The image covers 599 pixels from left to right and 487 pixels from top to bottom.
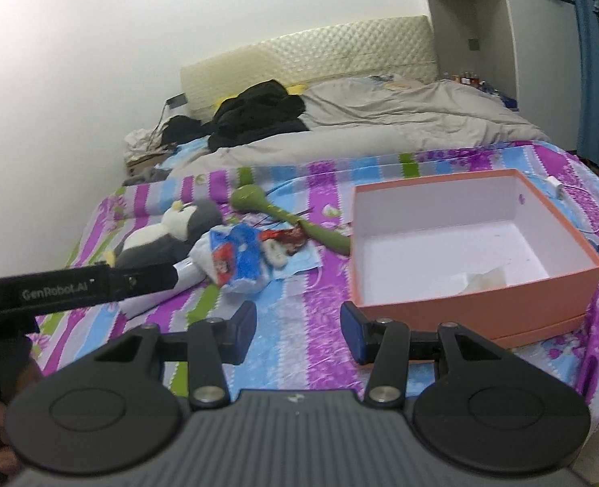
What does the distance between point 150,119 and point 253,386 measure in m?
2.347

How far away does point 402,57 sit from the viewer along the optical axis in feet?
5.441

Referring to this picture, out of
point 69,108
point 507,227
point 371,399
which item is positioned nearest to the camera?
point 371,399

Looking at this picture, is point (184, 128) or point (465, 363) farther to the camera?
point (184, 128)

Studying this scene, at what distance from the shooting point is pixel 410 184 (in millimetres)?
521

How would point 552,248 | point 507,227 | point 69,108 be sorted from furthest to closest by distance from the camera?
point 69,108, point 507,227, point 552,248

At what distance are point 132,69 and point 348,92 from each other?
72.92 inches

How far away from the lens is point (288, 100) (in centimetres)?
119.1

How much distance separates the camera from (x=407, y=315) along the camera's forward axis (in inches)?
11.53

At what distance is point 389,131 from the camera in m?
0.818

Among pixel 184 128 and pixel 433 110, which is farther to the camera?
pixel 184 128

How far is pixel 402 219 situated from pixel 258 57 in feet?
5.870

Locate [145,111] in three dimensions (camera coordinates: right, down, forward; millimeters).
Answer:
(-1247, -1064, 2024)

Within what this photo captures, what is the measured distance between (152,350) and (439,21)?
235.4cm

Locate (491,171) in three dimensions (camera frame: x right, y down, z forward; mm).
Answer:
(364, -135, 472)

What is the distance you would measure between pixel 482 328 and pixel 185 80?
2.310 metres

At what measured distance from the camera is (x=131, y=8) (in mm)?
1515

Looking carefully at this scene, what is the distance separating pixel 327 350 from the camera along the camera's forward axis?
0.398 m

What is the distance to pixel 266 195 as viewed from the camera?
83.7cm

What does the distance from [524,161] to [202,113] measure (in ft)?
6.721

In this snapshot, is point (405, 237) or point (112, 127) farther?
point (112, 127)

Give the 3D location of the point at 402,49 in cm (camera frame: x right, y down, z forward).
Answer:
(69.7, -130.4, 163.0)

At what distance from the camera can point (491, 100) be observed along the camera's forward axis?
98.5 centimetres
